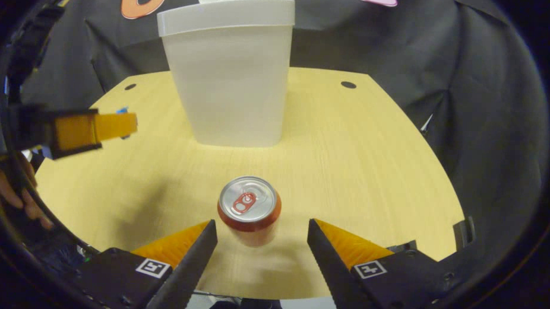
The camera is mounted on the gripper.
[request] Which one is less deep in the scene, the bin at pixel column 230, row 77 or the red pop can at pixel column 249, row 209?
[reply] red pop can
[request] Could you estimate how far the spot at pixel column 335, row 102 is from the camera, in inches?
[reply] 19.4
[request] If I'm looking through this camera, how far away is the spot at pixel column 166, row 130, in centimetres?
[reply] 40.2
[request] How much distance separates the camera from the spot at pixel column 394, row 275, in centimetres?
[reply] 5.8
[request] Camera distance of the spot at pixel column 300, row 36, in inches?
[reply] 22.4
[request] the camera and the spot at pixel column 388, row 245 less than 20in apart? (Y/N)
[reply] Y.
